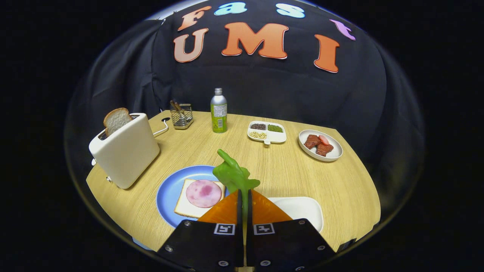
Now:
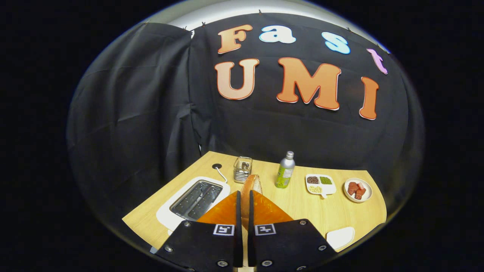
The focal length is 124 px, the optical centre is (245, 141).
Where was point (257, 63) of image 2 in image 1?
[206, 31]
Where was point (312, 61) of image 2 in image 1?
[258, 23]
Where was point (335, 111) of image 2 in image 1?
[283, 60]
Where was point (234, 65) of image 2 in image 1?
[188, 36]
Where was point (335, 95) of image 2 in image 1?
[282, 46]
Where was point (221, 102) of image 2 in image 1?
[178, 67]
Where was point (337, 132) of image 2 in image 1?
[288, 81]
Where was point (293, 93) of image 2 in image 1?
[237, 47]
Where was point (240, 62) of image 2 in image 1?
[193, 33]
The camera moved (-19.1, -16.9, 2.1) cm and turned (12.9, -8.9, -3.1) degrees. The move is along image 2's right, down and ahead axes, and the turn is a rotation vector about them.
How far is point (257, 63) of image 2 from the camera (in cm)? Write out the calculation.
Same point in image 1: (206, 31)
Lens distortion: too large to triangulate
Depth by eye ≈ 59.5 cm
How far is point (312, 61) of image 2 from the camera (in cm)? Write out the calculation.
Same point in image 1: (258, 23)
Lens distortion: too large to triangulate
Depth by eye ≈ 46.1 cm
